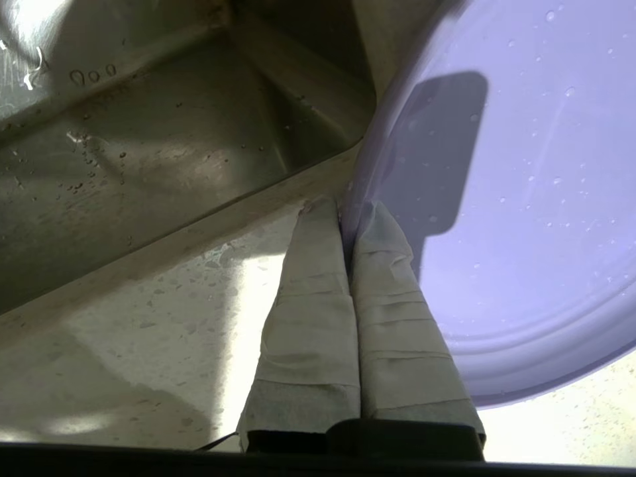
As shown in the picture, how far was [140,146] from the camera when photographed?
29.1 centimetres

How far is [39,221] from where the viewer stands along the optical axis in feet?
0.98

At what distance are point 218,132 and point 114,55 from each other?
8.0 centimetres

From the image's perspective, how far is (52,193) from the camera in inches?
11.55

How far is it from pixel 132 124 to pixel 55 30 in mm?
68

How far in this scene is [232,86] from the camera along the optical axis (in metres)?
0.29

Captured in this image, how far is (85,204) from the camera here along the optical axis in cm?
29.9

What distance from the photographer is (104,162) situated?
0.29 meters

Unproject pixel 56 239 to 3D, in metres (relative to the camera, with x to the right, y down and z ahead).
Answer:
(-0.193, 0.001, 0.305)

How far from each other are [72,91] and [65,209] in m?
0.08

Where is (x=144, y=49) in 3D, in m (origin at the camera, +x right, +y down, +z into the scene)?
(-0.112, -0.123, 0.271)

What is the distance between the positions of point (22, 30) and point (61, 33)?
0.072ft

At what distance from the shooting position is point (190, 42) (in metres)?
0.27

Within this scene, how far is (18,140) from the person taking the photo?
276mm
